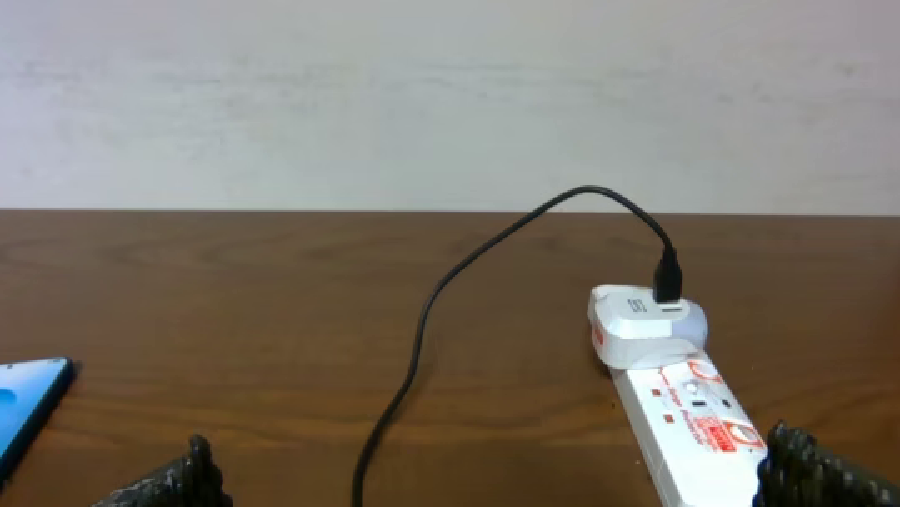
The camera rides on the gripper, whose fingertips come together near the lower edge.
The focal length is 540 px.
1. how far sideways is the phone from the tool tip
left 0.295 m
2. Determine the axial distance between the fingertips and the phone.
0.203 m
